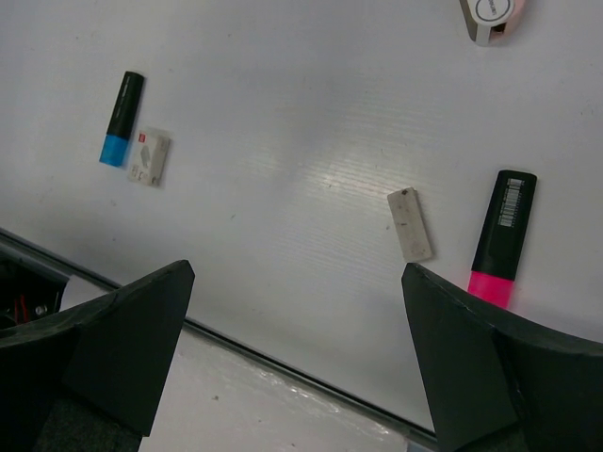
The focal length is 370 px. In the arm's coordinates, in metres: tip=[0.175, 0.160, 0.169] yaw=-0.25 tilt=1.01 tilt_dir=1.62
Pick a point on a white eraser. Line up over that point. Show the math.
White eraser: pixel (402, 201)
Where the gripper would land: (387, 260)
Gap right in the picture ≈ 0.014 m
Gap up in the picture ≈ 0.045 m
Picture right, in the arm's axes = (cos(yaw), sin(yaw)) = (cos(-0.25), sin(-0.25)) = (0.969, -0.247)
Picture up, in the arm's axes = (-sin(yaw), cos(yaw)) = (0.247, 0.969)
Move = gap right × picture right + gap up × picture up = 0.014 × (0.969, -0.247) + 0.045 × (0.247, 0.969) = (0.025, 0.040) m
Target = tip + move = (0.175, 0.160) + (0.025, 0.040) = (0.200, 0.200) m
Length of the move = √(0.025² + 0.040²) = 0.047 m
Lined up already (within 0.02 m)? 0.047 ≥ 0.02, so no
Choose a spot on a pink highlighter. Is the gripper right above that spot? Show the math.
Pink highlighter: pixel (507, 217)
Where the gripper would land: (387, 260)
Gap right in the picture ≈ 0.083 m
Gap up in the picture ≈ 0.031 m
Picture right, in the arm's axes = (cos(yaw), sin(yaw)) = (cos(-0.25), sin(-0.25)) = (0.969, -0.247)
Picture up, in the arm's axes = (-sin(yaw), cos(yaw)) = (0.247, 0.969)
Move = gap right × picture right + gap up × picture up = 0.083 × (0.969, -0.247) + 0.031 × (0.247, 0.969) = (0.088, 0.010) m
Target = tip + move = (0.175, 0.160) + (0.088, 0.010) = (0.263, 0.170) m
Length of the move = √(0.088² + 0.010²) = 0.089 m
Lined up (within 0.02 m)? 0.089 ≥ 0.02, so no
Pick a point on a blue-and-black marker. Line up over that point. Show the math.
Blue-and-black marker: pixel (128, 98)
Where the gripper would land: (387, 260)
Gap right in the picture ≈ -0.276 m
Gap up in the picture ≈ 0.171 m
Picture right, in the arm's axes = (cos(yaw), sin(yaw)) = (cos(-0.25), sin(-0.25)) = (0.969, -0.247)
Picture up, in the arm's axes = (-sin(yaw), cos(yaw)) = (0.247, 0.969)
Move = gap right × picture right + gap up × picture up = -0.276 × (0.969, -0.247) + 0.171 × (0.247, 0.969) = (-0.225, 0.234) m
Target = tip + move = (0.175, 0.160) + (-0.225, 0.234) = (-0.050, 0.394) m
Length of the move = √((-0.225)² + 0.234²) = 0.325 m
Lined up already (within 0.02 m)? 0.325 ≥ 0.02, so no
